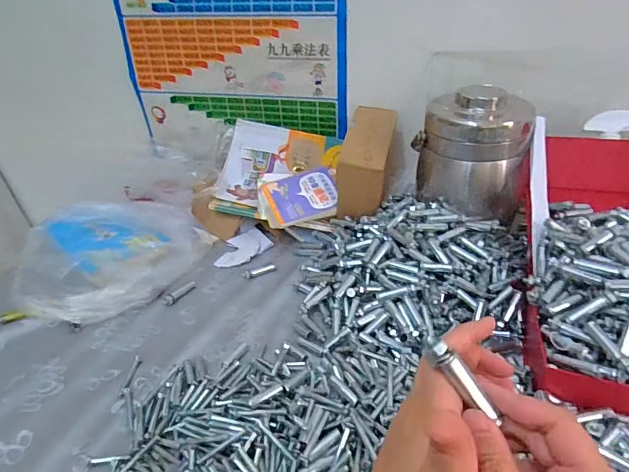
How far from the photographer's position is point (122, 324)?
61.5 centimetres

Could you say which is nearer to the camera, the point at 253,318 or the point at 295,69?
the point at 253,318

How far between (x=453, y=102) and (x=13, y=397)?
692 mm

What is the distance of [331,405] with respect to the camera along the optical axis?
444 millimetres

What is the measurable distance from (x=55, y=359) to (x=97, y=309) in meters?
0.081

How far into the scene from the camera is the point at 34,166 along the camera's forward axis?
1.388 metres

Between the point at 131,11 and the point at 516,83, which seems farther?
the point at 131,11

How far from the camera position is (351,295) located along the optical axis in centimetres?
59.0

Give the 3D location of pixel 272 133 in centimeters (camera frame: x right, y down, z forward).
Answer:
(-8.2, -20.0, 83.9)

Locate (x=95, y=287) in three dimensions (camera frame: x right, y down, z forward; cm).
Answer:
(-33.4, 7.8, 65.6)

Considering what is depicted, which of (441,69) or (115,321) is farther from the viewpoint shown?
(441,69)

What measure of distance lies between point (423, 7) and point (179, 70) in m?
0.493

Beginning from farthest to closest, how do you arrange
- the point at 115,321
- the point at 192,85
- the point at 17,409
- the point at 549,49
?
the point at 192,85
the point at 549,49
the point at 115,321
the point at 17,409

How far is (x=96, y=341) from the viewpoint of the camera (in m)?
0.591

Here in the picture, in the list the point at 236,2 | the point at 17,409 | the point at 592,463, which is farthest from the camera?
the point at 236,2

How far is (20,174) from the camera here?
4.467 feet

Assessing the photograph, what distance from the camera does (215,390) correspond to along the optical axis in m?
0.483

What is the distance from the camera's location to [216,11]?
2.621 feet

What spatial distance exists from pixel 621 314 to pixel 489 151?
28.3 centimetres

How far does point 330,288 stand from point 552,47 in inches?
21.11

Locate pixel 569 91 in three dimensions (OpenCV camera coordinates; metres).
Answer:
(0.423, -0.240, 0.715)

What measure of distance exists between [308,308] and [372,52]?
1.550ft

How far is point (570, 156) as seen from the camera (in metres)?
0.652
